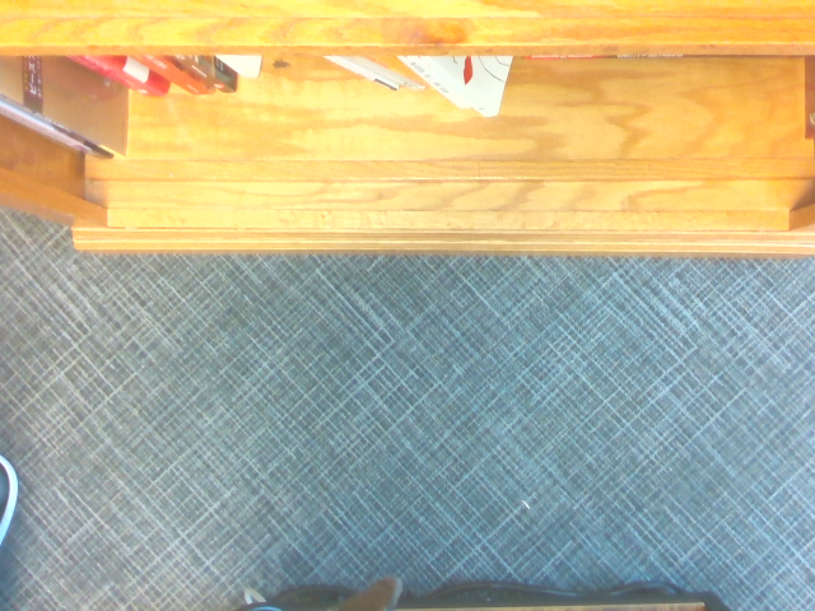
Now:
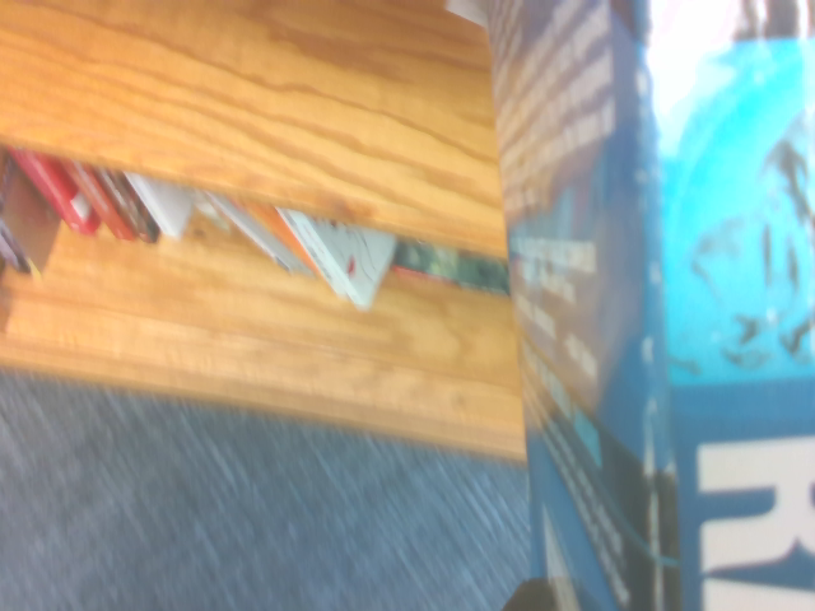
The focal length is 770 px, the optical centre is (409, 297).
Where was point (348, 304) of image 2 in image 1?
[474, 118]
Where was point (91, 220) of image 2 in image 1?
[155, 82]
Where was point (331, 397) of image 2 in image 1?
[472, 230]
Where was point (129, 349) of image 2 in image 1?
[239, 218]
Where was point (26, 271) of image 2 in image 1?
[107, 157]
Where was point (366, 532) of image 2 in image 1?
[538, 359]
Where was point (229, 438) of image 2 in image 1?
[372, 284]
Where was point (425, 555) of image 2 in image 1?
[609, 372]
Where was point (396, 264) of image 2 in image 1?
hidden
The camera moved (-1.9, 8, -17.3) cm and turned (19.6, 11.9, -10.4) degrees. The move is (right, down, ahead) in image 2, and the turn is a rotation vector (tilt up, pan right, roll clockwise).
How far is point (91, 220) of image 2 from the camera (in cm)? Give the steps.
Match in image 1: (155, 82)
Lens distortion: small
Without the rotation = (155, 82) rotated by (-19.6, -11.9, 10.4) degrees = (1, 285)
Disparity in x = 1 - 91 = -90 px
Pixels from centre = 1 - 409 = -408 px
Depth = (focal length * move right - pixels from centre * move ahead) / disparity = (770 * (-1.9) - (-408) * (-17.3)) / (-90) = (-1463 - 7058.4) / (-90) = -8521.4 / (-90) = 94.7 cm
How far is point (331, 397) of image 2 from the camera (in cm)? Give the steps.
Match in image 1: (472, 230)
Lens distortion: small
Without the rotation = (472, 230) rotated by (-19.6, -11.9, 10.4) degrees = (297, 496)
Disparity in y = 496 - 397 = 99 px
Pixels from centre = 496 - 297 = 199 px
Depth = (focal length * move down - pixels from centre * move ahead) / disparity = (770 * 8 - 199 * (-17.3)) / 99 = (6160 - (-3442.7)) / 99 = 9602.7 / 99 = 97.0 cm
